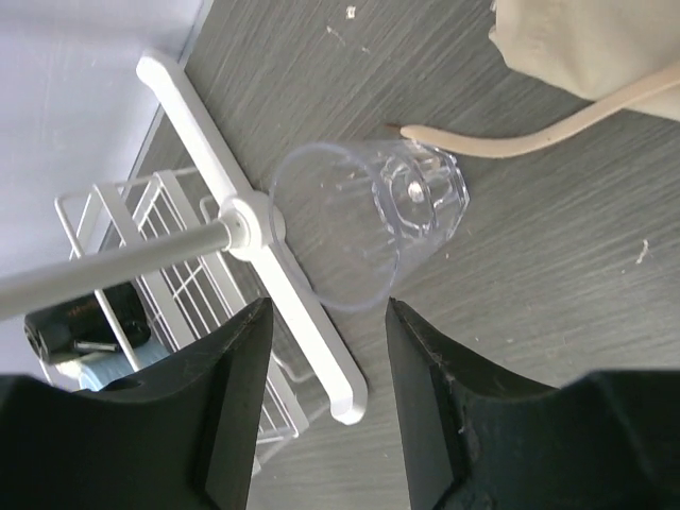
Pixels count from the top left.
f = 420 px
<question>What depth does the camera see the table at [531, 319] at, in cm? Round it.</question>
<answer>24</answer>
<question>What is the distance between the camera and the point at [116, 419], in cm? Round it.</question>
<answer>5</answer>
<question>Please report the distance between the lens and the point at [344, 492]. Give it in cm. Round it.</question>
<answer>43</answer>
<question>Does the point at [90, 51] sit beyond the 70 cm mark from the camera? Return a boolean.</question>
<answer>False</answer>
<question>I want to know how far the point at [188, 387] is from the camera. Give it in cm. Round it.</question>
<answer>7</answer>
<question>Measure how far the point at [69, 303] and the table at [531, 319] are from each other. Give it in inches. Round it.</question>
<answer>19</answer>
